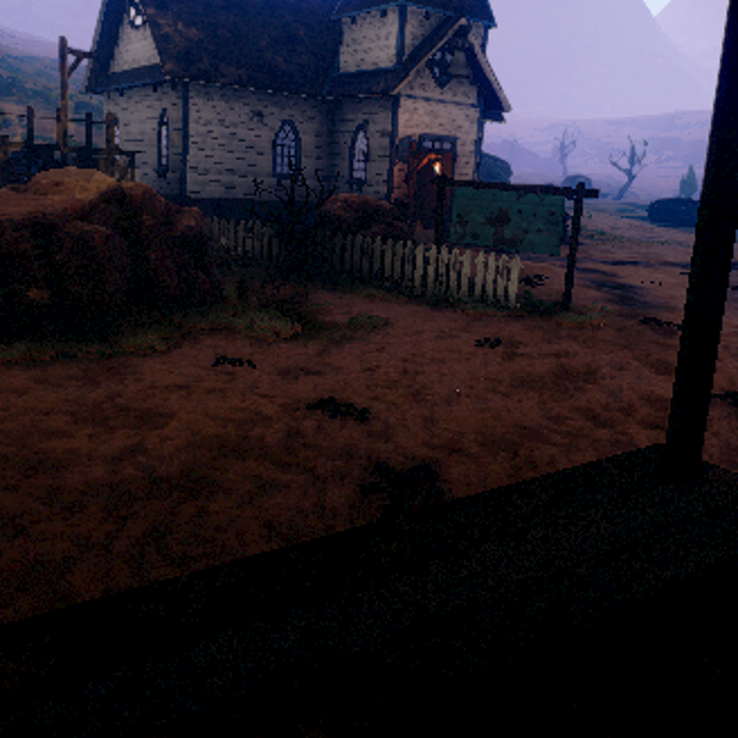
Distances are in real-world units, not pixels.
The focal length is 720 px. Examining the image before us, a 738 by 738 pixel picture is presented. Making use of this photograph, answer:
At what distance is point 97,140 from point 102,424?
40.9 meters

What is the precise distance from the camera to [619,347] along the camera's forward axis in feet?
35.5

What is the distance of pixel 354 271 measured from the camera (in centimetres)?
1480

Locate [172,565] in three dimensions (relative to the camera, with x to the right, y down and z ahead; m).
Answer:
(-1.17, 1.15, 4.41)

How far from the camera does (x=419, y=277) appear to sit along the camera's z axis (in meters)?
13.9

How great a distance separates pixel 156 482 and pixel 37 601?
1.56 meters

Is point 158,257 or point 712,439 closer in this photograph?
point 712,439

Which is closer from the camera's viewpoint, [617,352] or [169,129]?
[617,352]

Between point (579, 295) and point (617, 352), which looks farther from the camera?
point (579, 295)

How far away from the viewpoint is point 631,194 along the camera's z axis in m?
75.3

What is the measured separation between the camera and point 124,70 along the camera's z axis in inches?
1132

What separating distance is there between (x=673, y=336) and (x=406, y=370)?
18.2 feet

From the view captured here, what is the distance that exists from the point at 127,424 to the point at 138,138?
24.8 metres

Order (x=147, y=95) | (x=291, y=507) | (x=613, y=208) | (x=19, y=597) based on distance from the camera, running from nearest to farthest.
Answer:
(x=19, y=597) → (x=291, y=507) → (x=147, y=95) → (x=613, y=208)

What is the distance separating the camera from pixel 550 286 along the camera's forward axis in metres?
16.0

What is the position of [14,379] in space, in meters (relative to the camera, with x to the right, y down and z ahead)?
(-3.64, 0.09, 7.46)

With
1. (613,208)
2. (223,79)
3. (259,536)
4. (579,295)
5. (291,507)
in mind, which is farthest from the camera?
(613,208)

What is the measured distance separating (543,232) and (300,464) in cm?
915

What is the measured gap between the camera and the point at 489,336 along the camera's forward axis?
11.0m

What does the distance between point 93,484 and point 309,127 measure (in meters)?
23.7

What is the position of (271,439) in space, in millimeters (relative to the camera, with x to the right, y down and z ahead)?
(-853, 601, 6374)

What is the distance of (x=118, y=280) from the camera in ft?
31.2

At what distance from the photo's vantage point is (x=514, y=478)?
19.7ft
